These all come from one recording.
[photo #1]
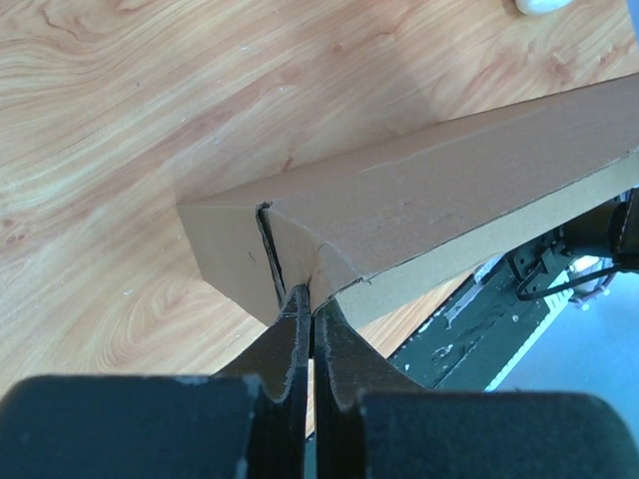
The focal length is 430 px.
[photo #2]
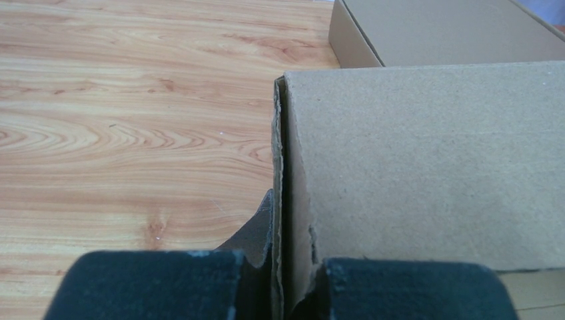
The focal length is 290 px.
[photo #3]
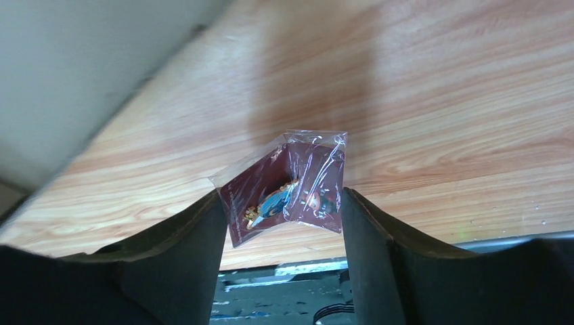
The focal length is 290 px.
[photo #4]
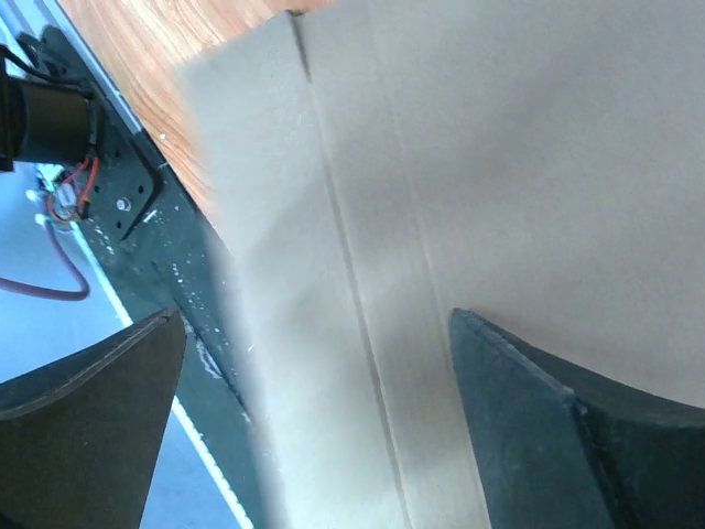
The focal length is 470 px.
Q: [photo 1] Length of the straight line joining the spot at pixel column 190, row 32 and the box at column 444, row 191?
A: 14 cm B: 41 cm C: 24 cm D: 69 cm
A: C
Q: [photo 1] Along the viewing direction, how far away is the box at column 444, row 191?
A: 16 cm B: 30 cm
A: A
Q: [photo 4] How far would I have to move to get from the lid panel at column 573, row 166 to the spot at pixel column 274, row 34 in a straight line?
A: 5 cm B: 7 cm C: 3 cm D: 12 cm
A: D
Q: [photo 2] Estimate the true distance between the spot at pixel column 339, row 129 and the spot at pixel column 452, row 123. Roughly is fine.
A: 4 cm
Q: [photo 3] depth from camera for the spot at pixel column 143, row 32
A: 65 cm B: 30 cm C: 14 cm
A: C
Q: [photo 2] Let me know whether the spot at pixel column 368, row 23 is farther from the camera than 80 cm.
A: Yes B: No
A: B
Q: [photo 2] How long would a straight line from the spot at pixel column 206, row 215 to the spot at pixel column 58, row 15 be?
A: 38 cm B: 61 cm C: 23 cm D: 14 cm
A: A
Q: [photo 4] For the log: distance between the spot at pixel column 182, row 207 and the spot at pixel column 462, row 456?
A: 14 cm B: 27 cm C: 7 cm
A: B
